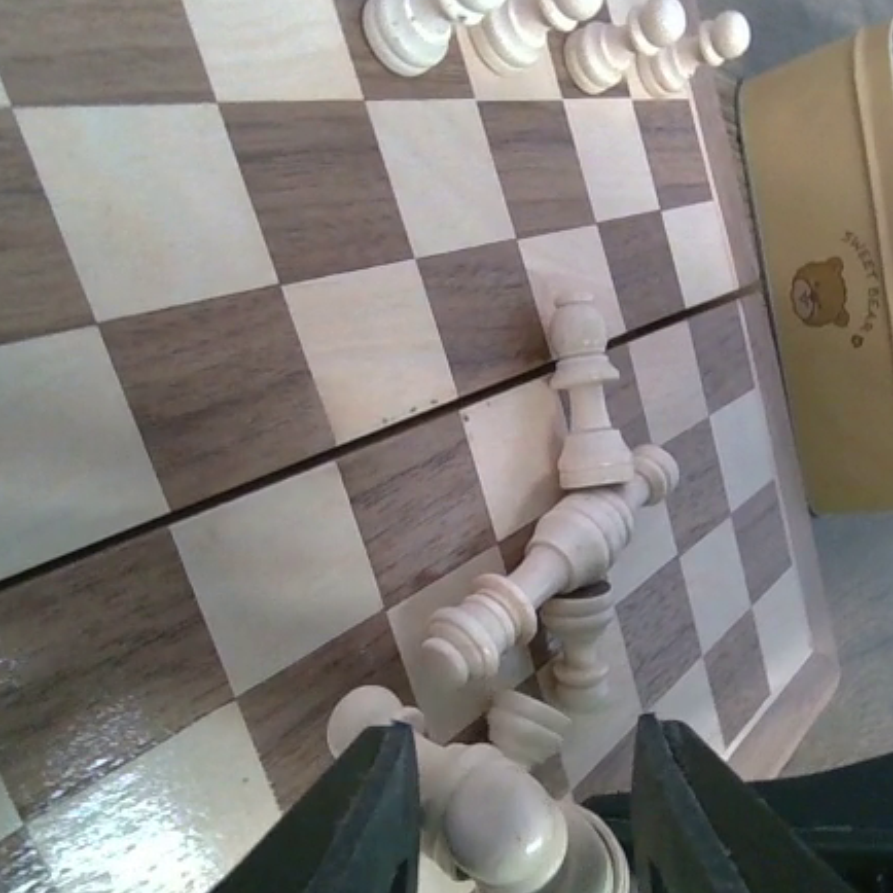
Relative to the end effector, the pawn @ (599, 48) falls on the right.
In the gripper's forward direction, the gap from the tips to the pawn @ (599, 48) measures 14.3cm.
